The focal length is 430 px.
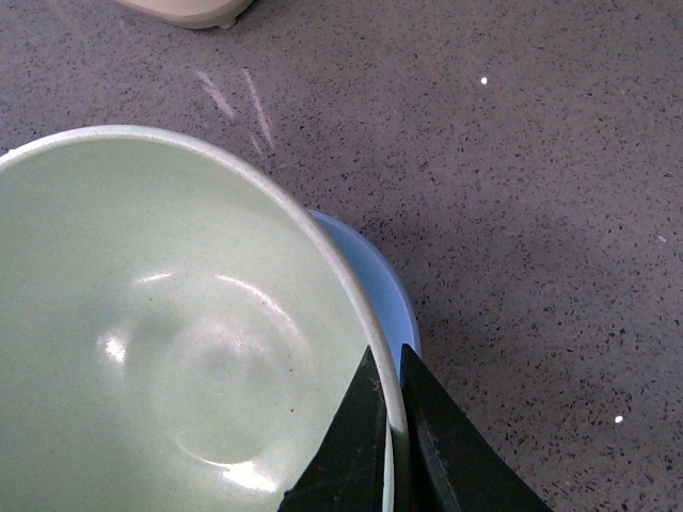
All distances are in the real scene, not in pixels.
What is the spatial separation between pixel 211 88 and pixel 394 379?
0.265 meters

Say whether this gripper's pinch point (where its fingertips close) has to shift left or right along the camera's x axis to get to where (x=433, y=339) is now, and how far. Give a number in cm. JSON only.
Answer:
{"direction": "right", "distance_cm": 3.9}

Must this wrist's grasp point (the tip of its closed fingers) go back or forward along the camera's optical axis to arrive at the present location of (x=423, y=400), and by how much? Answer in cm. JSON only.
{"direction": "back", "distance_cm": 2.2}

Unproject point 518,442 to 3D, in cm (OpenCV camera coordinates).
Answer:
(8.3, 8.5, 19.8)

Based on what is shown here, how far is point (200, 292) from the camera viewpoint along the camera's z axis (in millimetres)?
139

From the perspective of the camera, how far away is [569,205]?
22.9cm

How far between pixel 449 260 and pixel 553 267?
0.053 m

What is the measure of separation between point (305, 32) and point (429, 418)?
0.939 ft

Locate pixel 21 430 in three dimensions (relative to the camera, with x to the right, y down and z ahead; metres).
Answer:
(-0.099, 0.052, 0.130)

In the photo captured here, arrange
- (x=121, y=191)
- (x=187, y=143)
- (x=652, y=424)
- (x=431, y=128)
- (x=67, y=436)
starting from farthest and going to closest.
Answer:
(x=431, y=128) → (x=652, y=424) → (x=67, y=436) → (x=121, y=191) → (x=187, y=143)

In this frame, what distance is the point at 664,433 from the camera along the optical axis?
0.192 metres

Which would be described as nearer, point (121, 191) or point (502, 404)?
point (121, 191)

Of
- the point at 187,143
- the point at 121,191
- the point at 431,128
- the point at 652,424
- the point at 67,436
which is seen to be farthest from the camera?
the point at 431,128

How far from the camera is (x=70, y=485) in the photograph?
0.131 metres

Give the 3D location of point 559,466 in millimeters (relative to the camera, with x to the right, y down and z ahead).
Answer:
(100, 94, 193)

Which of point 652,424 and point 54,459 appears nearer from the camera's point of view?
point 54,459

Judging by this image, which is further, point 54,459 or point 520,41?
point 520,41

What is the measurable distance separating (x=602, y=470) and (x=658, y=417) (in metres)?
0.036

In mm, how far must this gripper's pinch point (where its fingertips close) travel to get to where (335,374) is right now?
28

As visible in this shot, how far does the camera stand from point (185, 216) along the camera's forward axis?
0.122 metres

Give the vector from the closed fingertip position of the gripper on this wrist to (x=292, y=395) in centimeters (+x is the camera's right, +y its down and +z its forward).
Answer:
(-2.3, 2.0, 3.4)

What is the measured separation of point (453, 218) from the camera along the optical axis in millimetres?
236

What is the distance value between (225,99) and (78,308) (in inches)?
7.44

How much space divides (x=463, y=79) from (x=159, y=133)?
22.8cm

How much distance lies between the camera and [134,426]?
14.1 cm

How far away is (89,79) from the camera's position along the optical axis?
0.983 feet

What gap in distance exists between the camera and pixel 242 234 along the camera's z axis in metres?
0.122
